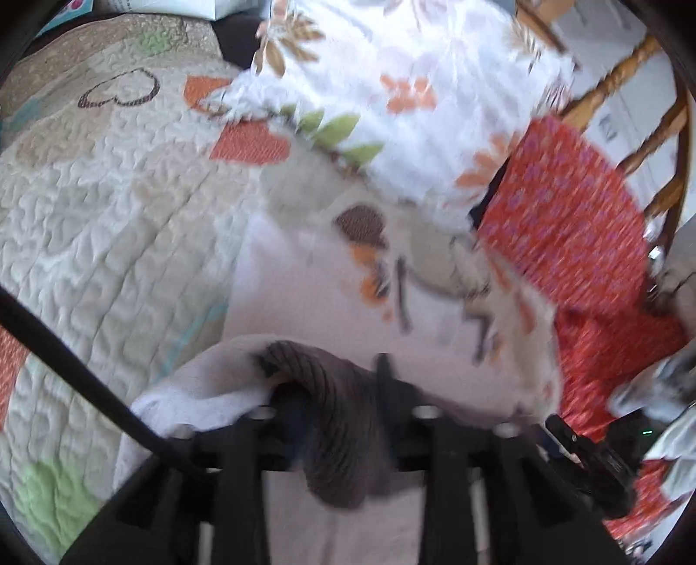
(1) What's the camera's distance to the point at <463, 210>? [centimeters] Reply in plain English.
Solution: Roughly 39.4 cm.
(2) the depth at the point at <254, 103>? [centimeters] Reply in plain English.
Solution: It's 24.5 cm away.
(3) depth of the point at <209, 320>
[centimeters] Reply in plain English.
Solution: The camera is 16.4 cm from the point at <209, 320>.
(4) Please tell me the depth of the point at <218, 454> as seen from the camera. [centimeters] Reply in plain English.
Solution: About 6.4 cm from the camera.
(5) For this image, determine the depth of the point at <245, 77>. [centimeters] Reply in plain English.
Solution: It's roughly 24.4 cm from the lens.
